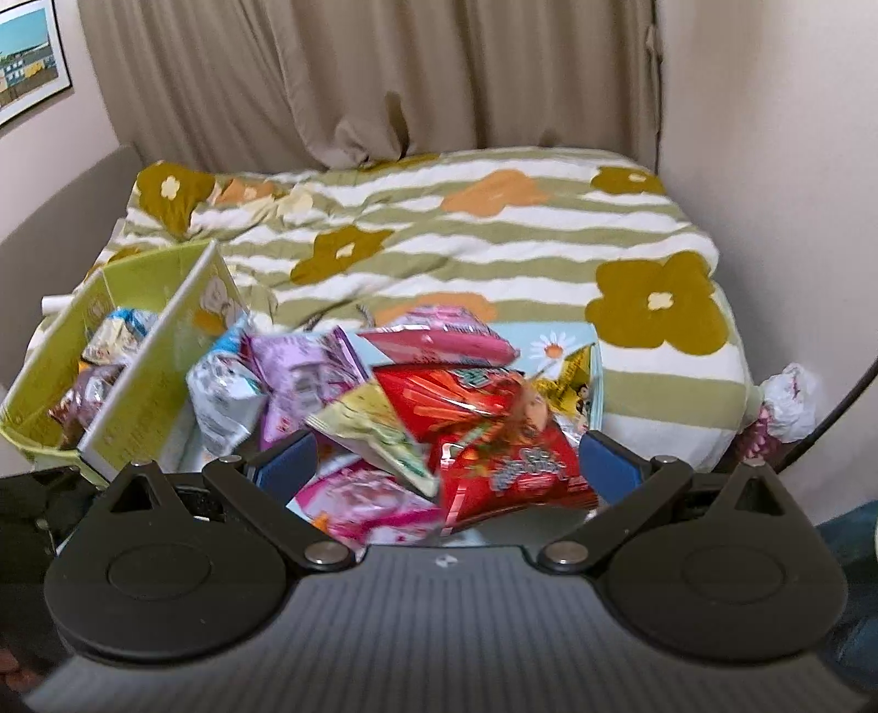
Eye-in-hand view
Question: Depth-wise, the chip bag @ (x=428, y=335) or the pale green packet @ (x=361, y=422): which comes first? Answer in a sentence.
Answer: Between the pale green packet @ (x=361, y=422) and the chip bag @ (x=428, y=335), the nearer to the camera turns out to be the pale green packet.

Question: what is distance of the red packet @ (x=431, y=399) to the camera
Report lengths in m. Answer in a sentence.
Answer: From where the picture was taken, the red packet @ (x=431, y=399) is about 0.235m away.

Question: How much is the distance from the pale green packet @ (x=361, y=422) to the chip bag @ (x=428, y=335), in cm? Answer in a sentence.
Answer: Between the pale green packet @ (x=361, y=422) and the chip bag @ (x=428, y=335), the distance is 8.8cm.

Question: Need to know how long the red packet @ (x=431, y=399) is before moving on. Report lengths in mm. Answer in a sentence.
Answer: End to end, the red packet @ (x=431, y=399) spans about 74mm.

